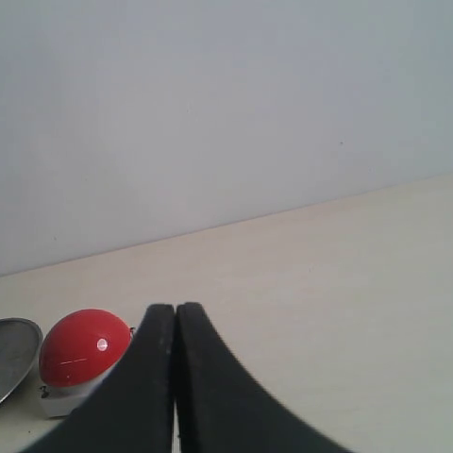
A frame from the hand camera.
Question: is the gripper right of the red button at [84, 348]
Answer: yes

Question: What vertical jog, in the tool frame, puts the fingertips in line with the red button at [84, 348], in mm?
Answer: 198 millimetres down

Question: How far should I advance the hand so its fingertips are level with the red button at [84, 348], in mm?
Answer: 257 millimetres

